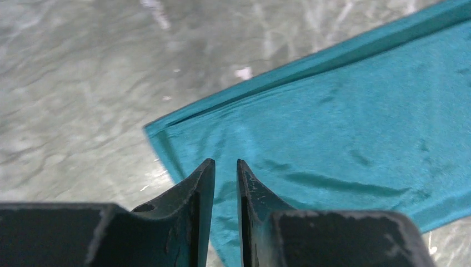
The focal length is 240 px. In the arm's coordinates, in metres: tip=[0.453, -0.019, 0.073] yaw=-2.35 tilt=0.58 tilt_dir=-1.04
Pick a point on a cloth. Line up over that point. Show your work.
Cloth: pixel (345, 126)
Going straight down, the gripper lands at: (216, 132)
Gap right in the picture ≈ 0.122 m
Gap up in the picture ≈ 0.001 m
Picture right, in the arm's axes = (cos(yaw), sin(yaw)) = (cos(-2.35), sin(-2.35)) = (-0.703, -0.711)
Picture up, in the arm's axes = (-sin(yaw), cos(yaw)) = (0.711, -0.703)
Move = gap right × picture right + gap up × picture up = 0.122 × (-0.703, -0.711) + 0.001 × (0.711, -0.703) = (-0.085, -0.087) m
Target = tip + move = (0.453, -0.019) + (-0.085, -0.087) = (0.368, -0.106) m
Distance to move = √((-0.085)² + (-0.087)²) = 0.122 m
Lined up to begin with (within 0.02 m)? 0.122 ≥ 0.02, so no
